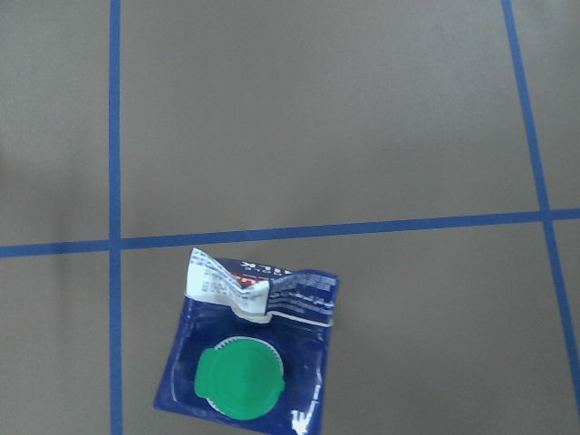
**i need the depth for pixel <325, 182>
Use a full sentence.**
The camera sees pixel <325, 182> at a depth of 15.6in.

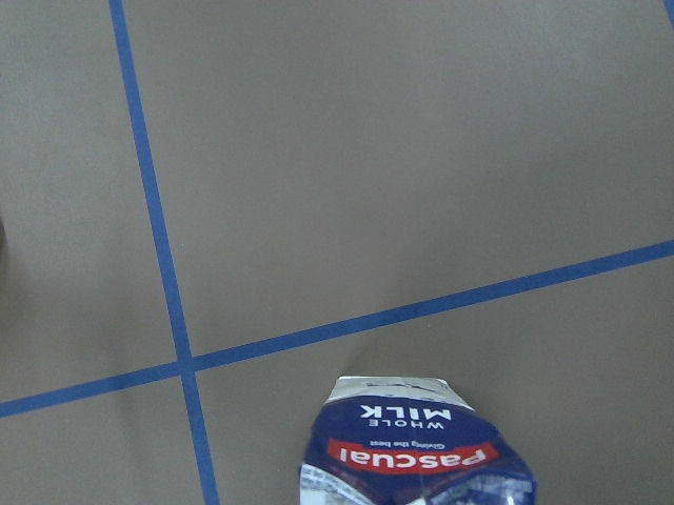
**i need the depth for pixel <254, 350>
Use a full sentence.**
The camera sees pixel <254, 350> at a depth of 13.5in.

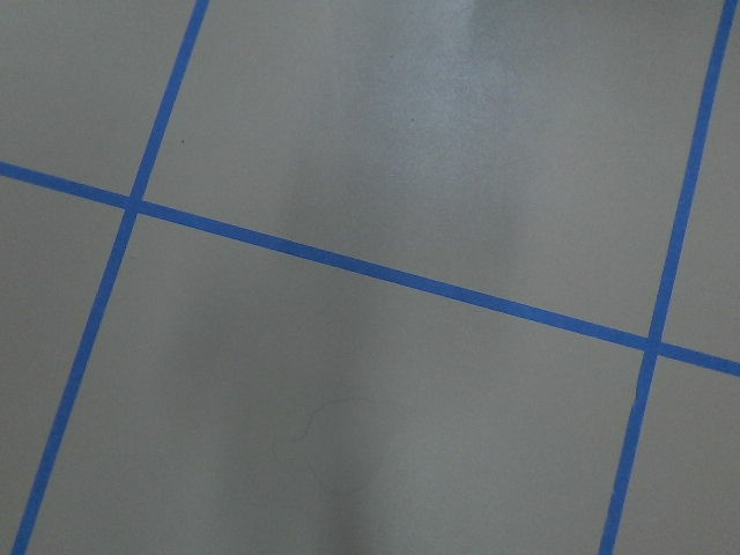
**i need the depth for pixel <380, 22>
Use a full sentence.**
The camera sees pixel <380, 22> at a depth of 16.4in.

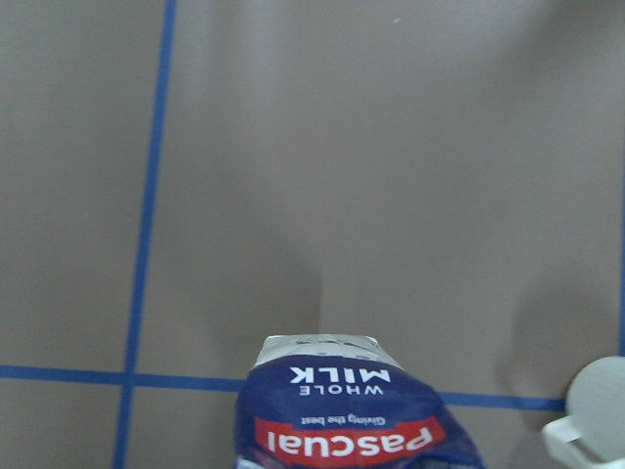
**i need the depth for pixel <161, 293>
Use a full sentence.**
The camera sees pixel <161, 293> at a depth of 14.6in.

